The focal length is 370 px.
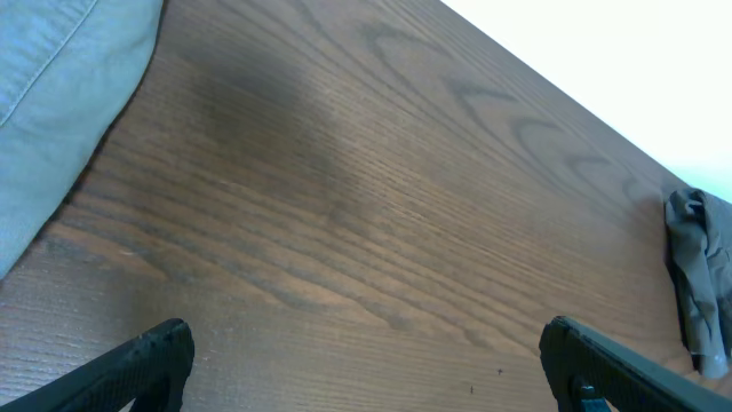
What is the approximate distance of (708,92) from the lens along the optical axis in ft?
1.532

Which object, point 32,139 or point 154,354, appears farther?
point 32,139

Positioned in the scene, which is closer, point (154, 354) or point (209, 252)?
point (154, 354)

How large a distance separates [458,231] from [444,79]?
6.37 inches

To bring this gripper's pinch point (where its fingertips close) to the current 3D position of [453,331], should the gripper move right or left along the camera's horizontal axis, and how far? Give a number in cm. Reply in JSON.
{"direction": "right", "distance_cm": 7.5}

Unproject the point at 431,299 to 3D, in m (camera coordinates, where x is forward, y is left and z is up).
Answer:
(0.321, -0.054, -0.080)

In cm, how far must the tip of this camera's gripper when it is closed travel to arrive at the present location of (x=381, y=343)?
20.5

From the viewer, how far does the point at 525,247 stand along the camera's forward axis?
0.402 m

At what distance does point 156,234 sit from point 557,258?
40.6cm

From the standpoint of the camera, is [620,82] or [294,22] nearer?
[294,22]

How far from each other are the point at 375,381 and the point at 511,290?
17.8 centimetres

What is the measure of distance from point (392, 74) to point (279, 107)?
0.125 meters

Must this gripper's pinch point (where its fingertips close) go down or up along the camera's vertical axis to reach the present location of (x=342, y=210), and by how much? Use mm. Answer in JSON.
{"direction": "up", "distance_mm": 31}

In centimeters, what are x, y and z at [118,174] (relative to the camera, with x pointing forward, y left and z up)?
(21.9, 14.9, 1.9)

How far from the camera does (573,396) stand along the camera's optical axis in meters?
0.083

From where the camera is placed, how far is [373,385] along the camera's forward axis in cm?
27.6

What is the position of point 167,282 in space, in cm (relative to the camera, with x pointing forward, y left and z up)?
(22.0, 12.1, -4.5)

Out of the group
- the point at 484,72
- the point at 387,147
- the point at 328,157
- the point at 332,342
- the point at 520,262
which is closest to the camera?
the point at 332,342

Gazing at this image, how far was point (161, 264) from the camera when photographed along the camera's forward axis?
0.221m

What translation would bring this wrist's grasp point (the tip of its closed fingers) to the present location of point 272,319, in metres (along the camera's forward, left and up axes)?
(0.152, 0.064, -0.042)

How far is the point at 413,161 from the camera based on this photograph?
0.343m

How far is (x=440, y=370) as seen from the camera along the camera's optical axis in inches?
12.20

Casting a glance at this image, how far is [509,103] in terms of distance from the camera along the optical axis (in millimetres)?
442

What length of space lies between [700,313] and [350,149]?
0.563 meters

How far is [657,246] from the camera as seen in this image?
0.572 metres

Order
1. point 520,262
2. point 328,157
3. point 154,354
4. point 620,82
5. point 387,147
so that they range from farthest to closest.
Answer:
point 620,82
point 520,262
point 387,147
point 328,157
point 154,354

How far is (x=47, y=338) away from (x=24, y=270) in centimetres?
3.6
